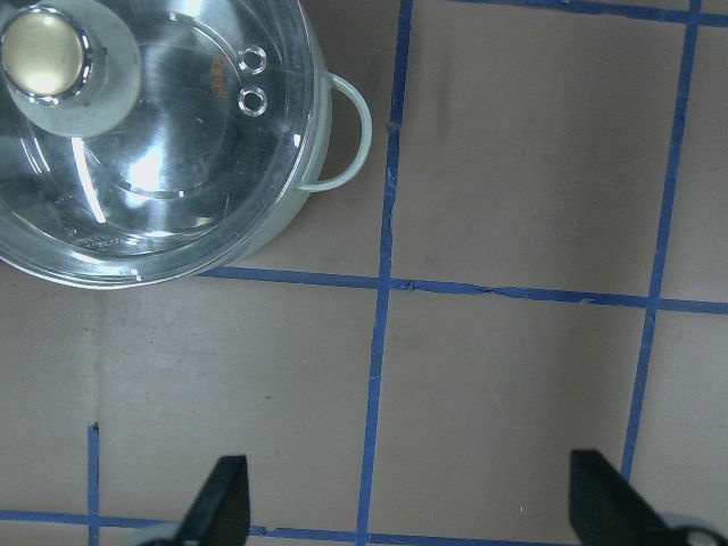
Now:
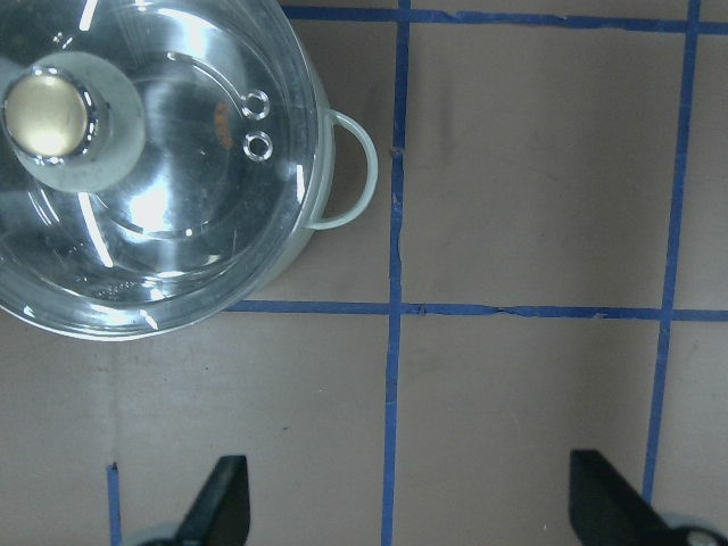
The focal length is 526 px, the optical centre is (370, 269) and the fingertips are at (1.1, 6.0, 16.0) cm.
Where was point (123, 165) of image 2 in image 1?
[117, 111]
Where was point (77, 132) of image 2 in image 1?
[72, 73]
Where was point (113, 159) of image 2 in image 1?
[106, 105]
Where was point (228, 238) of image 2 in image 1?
[220, 201]
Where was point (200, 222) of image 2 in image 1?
[193, 184]
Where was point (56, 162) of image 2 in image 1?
[49, 100]
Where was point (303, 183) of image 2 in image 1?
[296, 142]
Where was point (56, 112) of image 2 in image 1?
[52, 51]
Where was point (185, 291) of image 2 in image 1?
[174, 247]
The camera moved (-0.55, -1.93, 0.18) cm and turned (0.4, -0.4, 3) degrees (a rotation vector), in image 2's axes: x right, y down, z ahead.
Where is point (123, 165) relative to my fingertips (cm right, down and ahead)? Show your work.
Same point in image 1: (117, 111)
Lens distortion: small
With the camera's turn undone = (117, 111) rotated by (-0.4, 0.4, -3) degrees = (114, 129)
Shift in y = 129 − 165 = -36 px
Pixels from centre = 129 − 269 = -140 px
Depth = (focal length × move down − pixels from centre × move ahead) / shift = (526 × (-1.93) − (-140) × 0.18) / (-36) = (-1015.18 − (-25.2)) / (-36) = -989.98 / (-36) = 27.5 cm
Right of the camera = (x − centre x) × depth / focal length = (123 − 370) × 27.5 / 526 = -12.9 cm
Down from the camera = (y − centre y) × depth / focal length = (165 − 269) × 27.5 / 526 = -5.4 cm
Offset = (right, down, depth) − fingertips = (-12.9, -5.4, 27.5) − (1.1, 6.0, 16.0) = (-14.0, -11.4, 11.5) cm
Between the fingers? no
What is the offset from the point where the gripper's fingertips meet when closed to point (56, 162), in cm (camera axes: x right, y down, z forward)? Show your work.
Same point in image 1: (49, 100)
Lens distortion: small
With the camera's turn undone = (49, 100) rotated by (-0.4, 0.4, -3) degrees = (46, 122)
Shift in y = 122 − 162 = -40 px
Pixels from centre = 122 − 269 = -147 px
Depth = (focal length × move down − pixels from centre × move ahead) / shift = (526 × (-1.93) − (-147) × 0.18) / (-40) = (-1015.18 − (-26.46)) / (-40) = -988.72 / (-40) = 24.7 cm
Right of the camera = (x − centre x) × depth / focal length = (56 − 370) × 24.7 / 526 = -14.7 cm
Down from the camera = (y − centre y) × depth / focal length = (162 − 269) × 24.7 / 526 = -5.0 cm
Offset = (right, down, depth) − fingertips = (-14.7, -5.0, 24.7) − (1.1, 6.0, 16.0) = (-15.8, -11.0, 8.7) cm
Between the fingers? no
